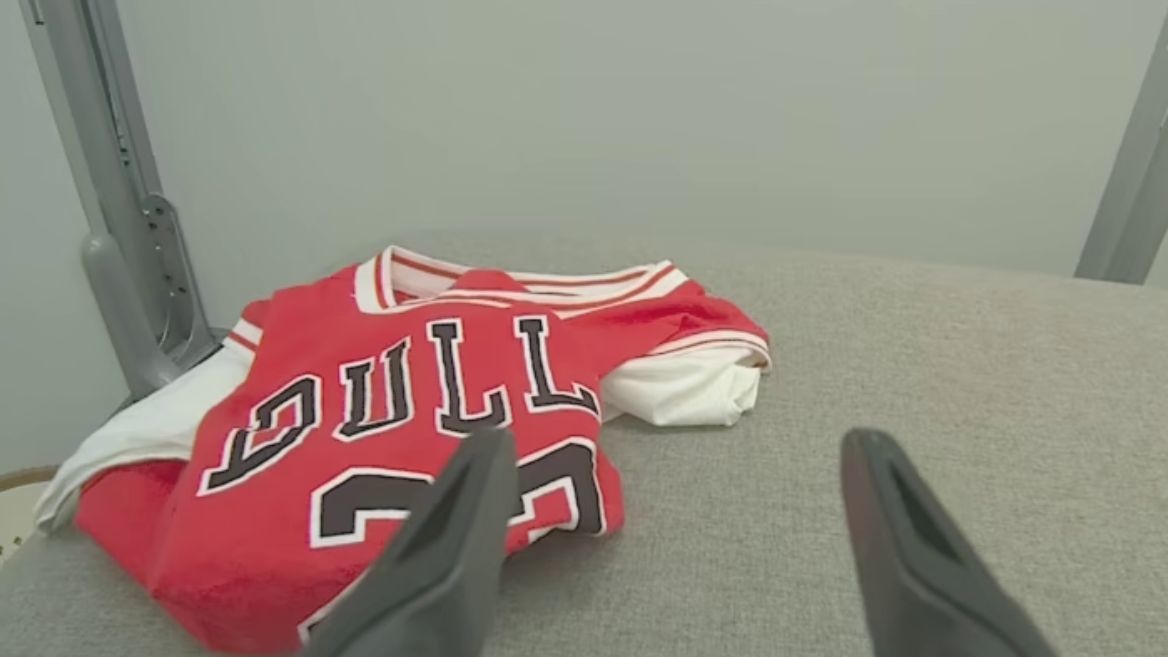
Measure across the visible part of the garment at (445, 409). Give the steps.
Physical span: about 27.5 cm
Opposite edges: (95, 539), (731, 304)
Apparent span = sqrt((731 - 95)^2 + (539 - 304)^2) = 678 px
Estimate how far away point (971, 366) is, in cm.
39.5
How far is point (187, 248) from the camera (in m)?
0.91
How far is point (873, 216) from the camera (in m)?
0.81
